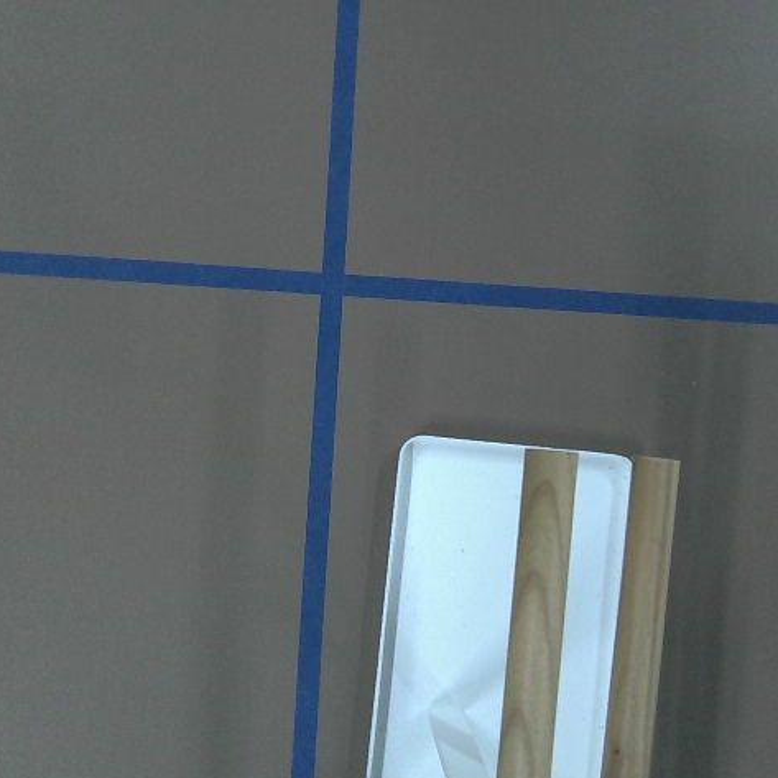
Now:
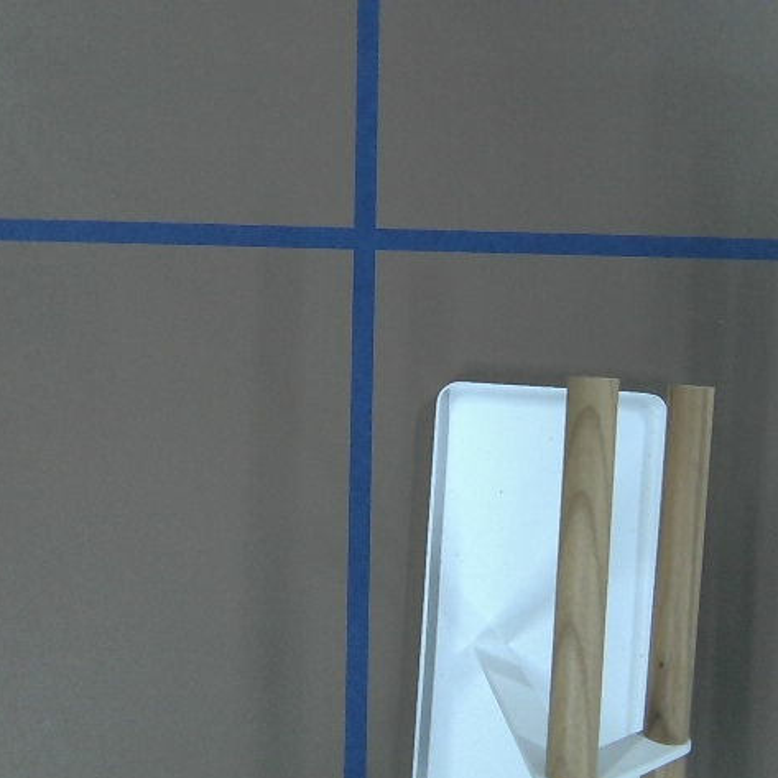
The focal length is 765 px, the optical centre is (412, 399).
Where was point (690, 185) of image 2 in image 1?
[665, 243]
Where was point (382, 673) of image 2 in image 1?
[331, 737]
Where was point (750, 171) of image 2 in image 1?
[727, 233]
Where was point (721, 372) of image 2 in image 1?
[692, 435]
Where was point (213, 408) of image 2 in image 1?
[166, 453]
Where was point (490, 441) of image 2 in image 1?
[454, 497]
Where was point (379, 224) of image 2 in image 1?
[347, 270]
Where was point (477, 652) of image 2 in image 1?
[431, 719]
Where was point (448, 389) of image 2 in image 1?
[411, 442]
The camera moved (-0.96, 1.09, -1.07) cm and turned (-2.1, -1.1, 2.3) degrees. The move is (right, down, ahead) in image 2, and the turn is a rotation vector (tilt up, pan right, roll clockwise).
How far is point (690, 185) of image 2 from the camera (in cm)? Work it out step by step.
Same point in image 1: (665, 243)
Lens distortion: small
With the camera's turn undone = (665, 243) rotated by (2.1, 1.1, -2.3) degrees = (676, 202)
Shift in y = 202 − 185 = 17 px
Pixels from centre = 202 − 399 = -197 px
Depth = (focal length × move down − pixels from centre × move ahead) ÷ shift = (765 × 1.09 − (-197) × (-1.07)) ÷ 17 = (833.85 − 210.79) ÷ 17 = 623.06 ÷ 17 = 36.7 cm
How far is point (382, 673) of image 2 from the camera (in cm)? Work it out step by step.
Same point in image 1: (331, 737)
Lens distortion: small
With the camera's turn undone = (331, 737) rotated by (2.1, 1.1, -2.3) degrees = (360, 706)
Shift in y = 706 − 673 = 33 px
Pixels from centre = 706 − 399 = 307 px
Depth = (focal length × move down − pixels from centre × move ahead) ÷ shift = (765 × 1.09 − 307 × (-1.07)) ÷ 33 = (833.85 − (-328.49)) ÷ 33 = 1162.34 ÷ 33 = 35.2 cm
